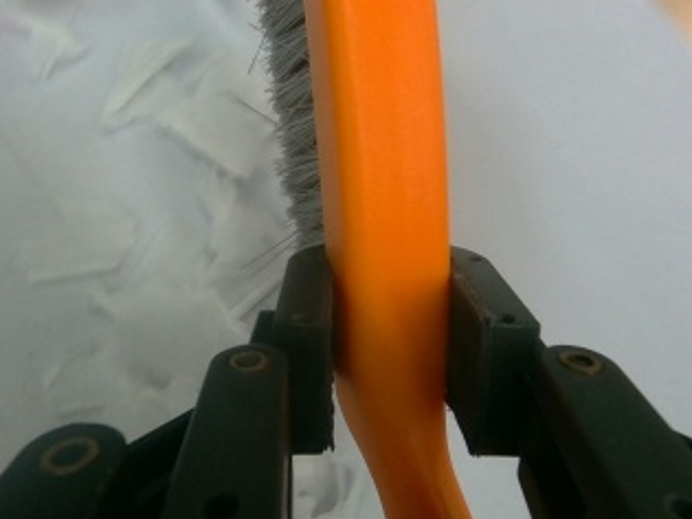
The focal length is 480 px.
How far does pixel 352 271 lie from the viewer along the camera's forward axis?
88 mm

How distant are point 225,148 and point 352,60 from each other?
4.96 inches

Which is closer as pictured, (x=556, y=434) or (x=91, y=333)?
(x=556, y=434)

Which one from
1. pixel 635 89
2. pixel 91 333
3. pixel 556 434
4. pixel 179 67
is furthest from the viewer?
pixel 635 89

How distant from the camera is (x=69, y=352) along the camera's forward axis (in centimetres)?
17.5

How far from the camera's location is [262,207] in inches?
7.69

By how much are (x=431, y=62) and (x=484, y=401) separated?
5.8 cm

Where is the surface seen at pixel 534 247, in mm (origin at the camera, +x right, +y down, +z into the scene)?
(84, -5, 212)

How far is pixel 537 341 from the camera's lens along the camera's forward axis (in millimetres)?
75

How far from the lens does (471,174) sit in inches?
8.35

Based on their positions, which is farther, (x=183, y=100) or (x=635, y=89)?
(x=635, y=89)

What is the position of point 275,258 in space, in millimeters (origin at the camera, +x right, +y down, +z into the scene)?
(-28, 0, 193)

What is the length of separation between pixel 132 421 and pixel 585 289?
194mm

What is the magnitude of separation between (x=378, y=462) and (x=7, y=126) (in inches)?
7.50

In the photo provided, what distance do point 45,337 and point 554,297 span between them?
206mm

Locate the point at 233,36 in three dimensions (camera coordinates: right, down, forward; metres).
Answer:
(-0.048, -0.096, 0.204)

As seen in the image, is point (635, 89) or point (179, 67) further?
point (635, 89)

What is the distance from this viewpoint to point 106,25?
19.8 cm

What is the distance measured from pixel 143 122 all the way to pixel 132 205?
3.5 cm

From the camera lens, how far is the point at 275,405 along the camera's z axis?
0.203 ft

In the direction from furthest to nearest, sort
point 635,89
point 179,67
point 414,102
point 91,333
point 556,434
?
1. point 635,89
2. point 179,67
3. point 91,333
4. point 414,102
5. point 556,434

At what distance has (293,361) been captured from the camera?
0.076m

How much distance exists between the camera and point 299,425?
0.077 meters
